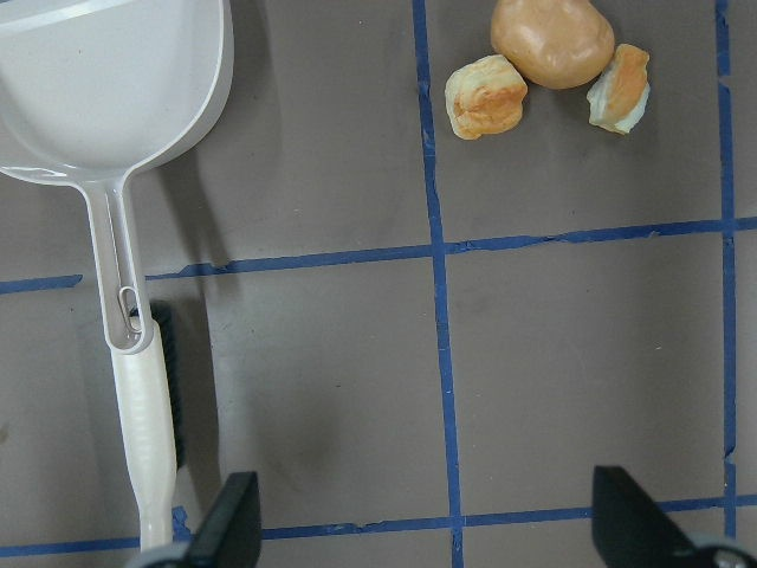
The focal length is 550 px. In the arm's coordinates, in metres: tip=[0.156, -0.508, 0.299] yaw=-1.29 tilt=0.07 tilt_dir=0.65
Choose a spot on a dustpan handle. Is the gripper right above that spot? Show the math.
Dustpan handle: pixel (109, 201)
Where the gripper would land: (406, 336)
Gap right in the picture ~ -0.211 m
Gap up in the picture ~ 0.112 m
Picture right, in the arm's axes = (cos(yaw), sin(yaw)) = (cos(-1.29), sin(-1.29)) = (0.277, -0.961)
Picture up, in the arm's axes = (-sin(yaw), cos(yaw)) = (0.961, 0.277)
Move = gap right * picture right + gap up * picture up = -0.211 * (0.277, -0.961) + 0.112 * (0.961, 0.277) = (0.049, 0.234) m
Goal = tip + move = (0.156, -0.508) + (0.049, 0.234) = (0.205, -0.274) m
Length of the move = sqrt(0.049**2 + 0.234**2) = 0.239 m
Lined up (within 0.02 m)? 0.239 >= 0.02, so no
